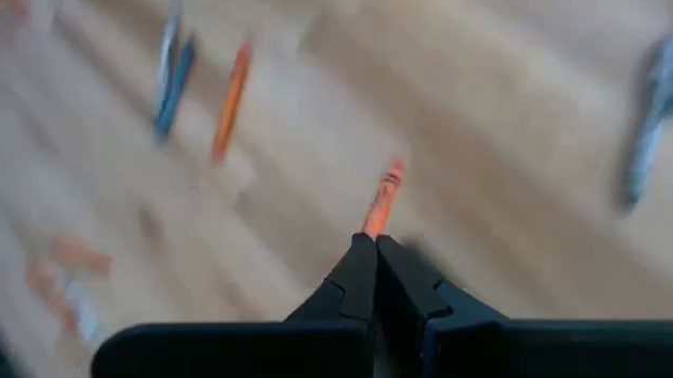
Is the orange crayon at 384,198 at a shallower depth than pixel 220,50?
yes

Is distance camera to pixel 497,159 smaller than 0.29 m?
yes

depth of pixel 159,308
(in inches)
roughly 12.3 in

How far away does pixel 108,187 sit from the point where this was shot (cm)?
roughly 32.9 cm

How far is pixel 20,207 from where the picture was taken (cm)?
roughly 37.8 cm

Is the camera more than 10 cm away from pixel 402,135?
yes

